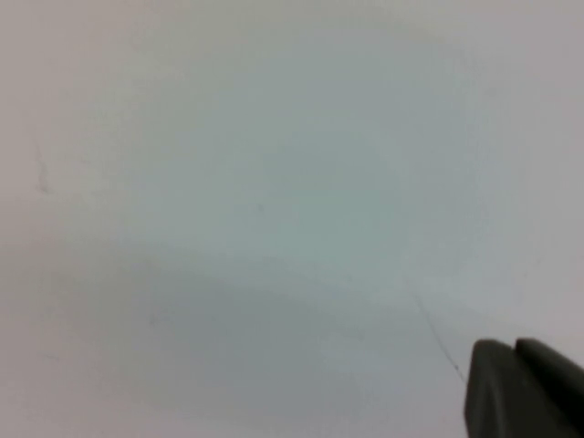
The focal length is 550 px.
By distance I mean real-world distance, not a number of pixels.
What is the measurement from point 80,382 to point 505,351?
0.593 feet

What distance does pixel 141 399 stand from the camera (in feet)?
0.763

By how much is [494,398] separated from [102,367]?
17.4 cm

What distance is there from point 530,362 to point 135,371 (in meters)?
0.167

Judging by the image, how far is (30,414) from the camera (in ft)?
0.778

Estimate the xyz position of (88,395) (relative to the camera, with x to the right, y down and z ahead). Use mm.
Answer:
(-82, 71, 232)

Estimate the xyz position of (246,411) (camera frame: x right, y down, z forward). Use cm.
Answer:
(-1.6, 7.9, 23.6)

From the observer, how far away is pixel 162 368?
0.224 metres

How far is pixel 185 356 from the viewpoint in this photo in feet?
0.724

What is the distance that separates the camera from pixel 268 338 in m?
0.216

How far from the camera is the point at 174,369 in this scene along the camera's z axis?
0.225 metres

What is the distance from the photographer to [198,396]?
231mm

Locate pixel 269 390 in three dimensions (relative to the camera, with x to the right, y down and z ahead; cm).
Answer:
(-0.6, 6.8, 23.0)

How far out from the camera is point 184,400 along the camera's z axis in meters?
0.232

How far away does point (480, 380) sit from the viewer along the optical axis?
105 mm
